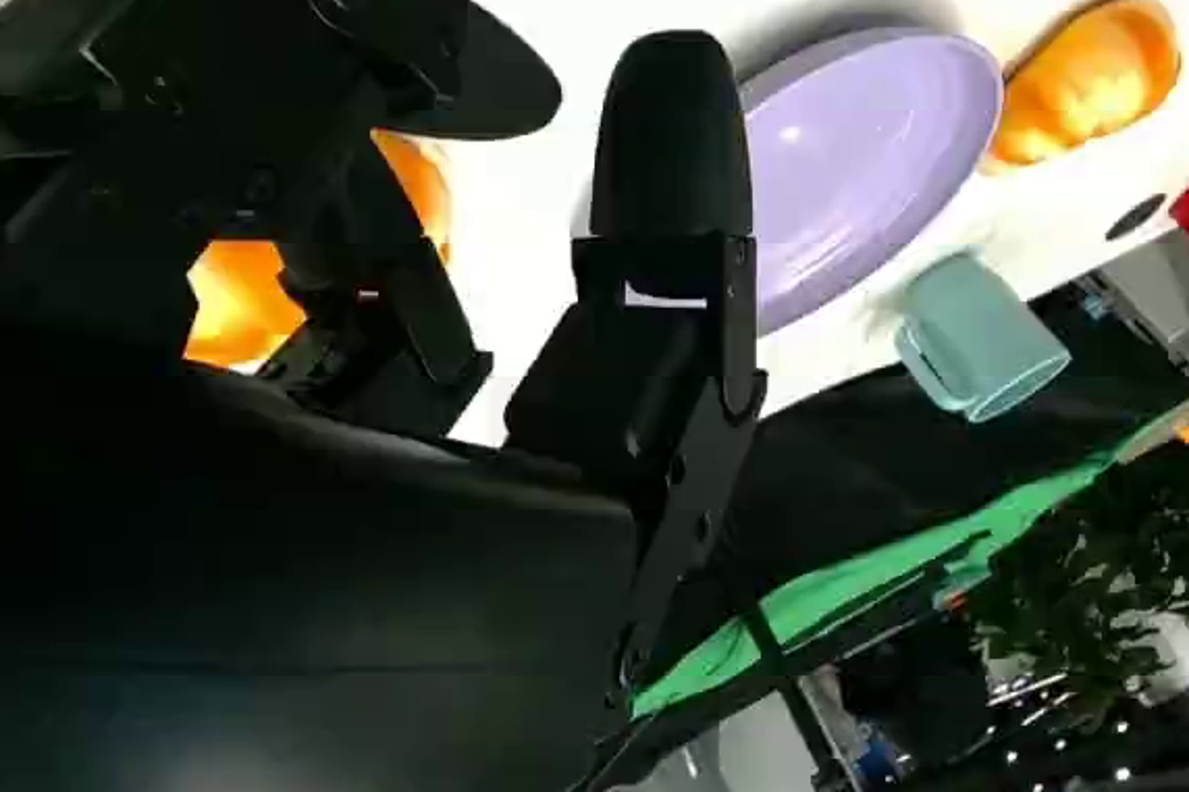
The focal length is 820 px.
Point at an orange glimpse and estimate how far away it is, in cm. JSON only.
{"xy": [1106, 69], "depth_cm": 36.0}
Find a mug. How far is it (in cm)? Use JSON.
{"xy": [973, 346], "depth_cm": 51.6}
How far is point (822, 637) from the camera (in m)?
1.293
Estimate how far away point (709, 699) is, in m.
1.144
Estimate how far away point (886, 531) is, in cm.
95.5
